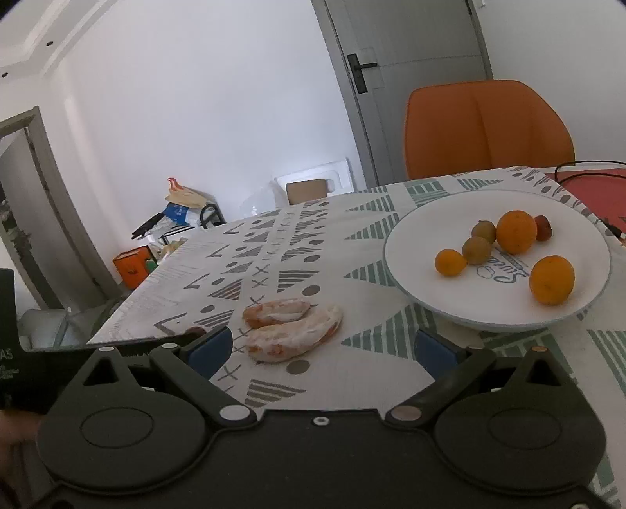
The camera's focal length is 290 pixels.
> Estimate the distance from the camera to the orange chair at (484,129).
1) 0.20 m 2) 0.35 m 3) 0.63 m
3)
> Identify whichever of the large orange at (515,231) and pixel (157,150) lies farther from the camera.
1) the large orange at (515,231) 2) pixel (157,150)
2)
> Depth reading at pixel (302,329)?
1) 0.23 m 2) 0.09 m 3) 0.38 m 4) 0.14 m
1)
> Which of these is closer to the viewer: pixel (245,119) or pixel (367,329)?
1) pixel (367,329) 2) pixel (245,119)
1)
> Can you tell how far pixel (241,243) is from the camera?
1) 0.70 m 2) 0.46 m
2)
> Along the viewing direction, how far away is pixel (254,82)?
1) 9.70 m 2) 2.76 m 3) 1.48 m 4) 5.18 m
3)
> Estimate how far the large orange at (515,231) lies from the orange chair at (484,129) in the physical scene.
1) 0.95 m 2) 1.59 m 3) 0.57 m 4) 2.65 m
3)
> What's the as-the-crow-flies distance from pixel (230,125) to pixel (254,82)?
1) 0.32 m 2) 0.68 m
1)
